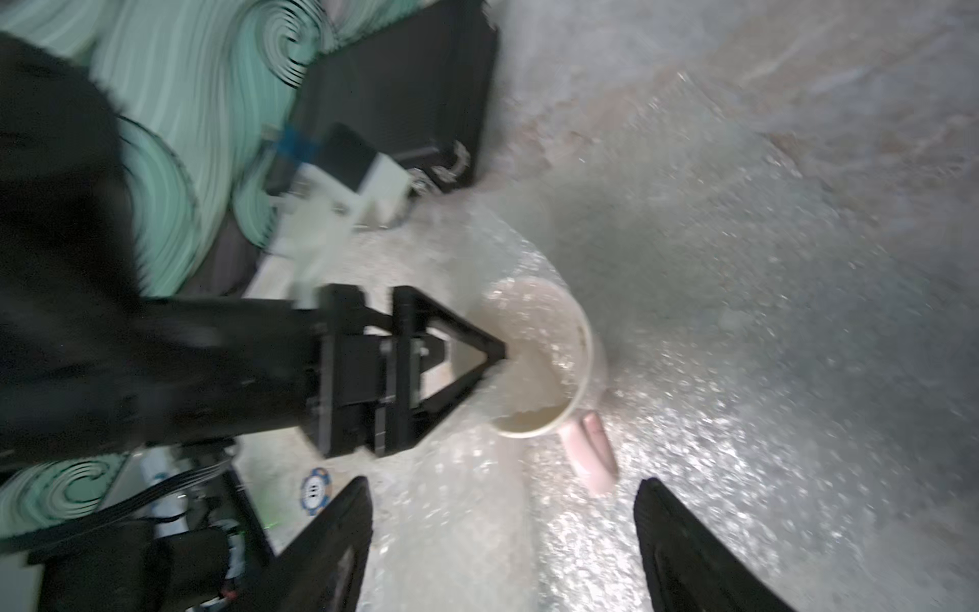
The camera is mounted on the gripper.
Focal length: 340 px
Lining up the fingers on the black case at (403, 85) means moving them 109 mm to the left and 118 mm up.
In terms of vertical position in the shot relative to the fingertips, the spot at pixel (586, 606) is further down.
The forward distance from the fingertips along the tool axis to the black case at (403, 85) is 375 mm.
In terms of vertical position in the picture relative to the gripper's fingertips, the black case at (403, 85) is further up.
